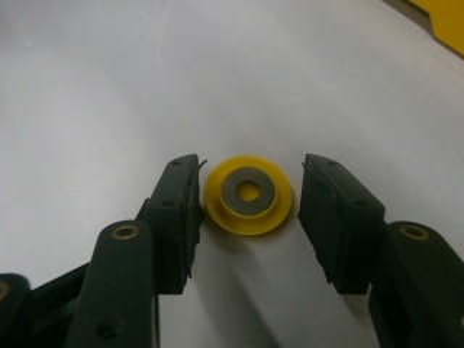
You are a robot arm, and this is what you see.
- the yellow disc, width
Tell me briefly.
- Looks like 2.9 cm.
